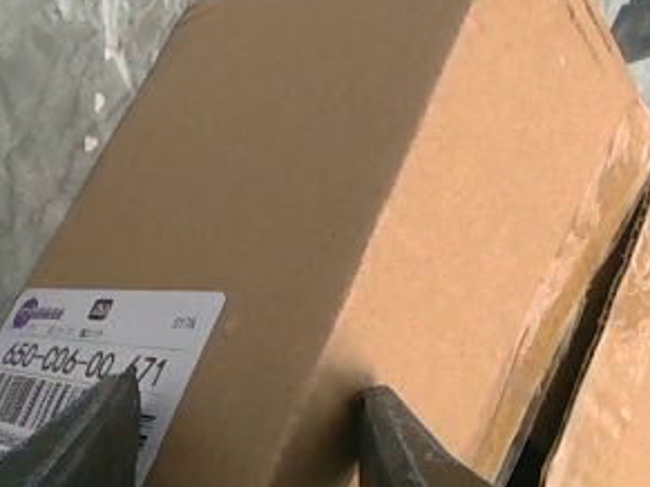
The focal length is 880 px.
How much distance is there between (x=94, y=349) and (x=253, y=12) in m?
0.09

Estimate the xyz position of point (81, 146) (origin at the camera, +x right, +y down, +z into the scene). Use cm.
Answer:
(-6.2, -2.4, 22.0)

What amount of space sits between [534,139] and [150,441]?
9.7 cm

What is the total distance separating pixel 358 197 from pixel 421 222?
12 mm

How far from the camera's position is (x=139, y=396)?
0.519 ft

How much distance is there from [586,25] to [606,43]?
0.033 feet

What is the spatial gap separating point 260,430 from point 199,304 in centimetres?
3.4

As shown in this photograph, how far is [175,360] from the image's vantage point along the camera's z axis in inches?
6.12

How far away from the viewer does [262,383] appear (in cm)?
14.1

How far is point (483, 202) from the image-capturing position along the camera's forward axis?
6.67 inches

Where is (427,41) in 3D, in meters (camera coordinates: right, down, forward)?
(0.019, -0.037, 0.164)

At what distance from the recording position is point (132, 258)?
18.5 cm

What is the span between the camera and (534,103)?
0.18 m

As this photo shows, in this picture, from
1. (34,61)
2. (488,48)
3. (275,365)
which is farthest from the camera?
(34,61)

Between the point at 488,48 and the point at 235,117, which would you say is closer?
the point at 488,48

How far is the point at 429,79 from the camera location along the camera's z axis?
158 millimetres

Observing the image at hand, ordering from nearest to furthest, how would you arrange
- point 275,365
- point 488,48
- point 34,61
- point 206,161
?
1. point 275,365
2. point 488,48
3. point 206,161
4. point 34,61

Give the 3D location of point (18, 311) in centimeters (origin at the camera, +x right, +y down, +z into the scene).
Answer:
(-7.3, 1.6, 20.3)

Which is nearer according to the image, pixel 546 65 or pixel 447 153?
pixel 447 153

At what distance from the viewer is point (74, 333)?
18.2cm

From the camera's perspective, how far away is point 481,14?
0.17m
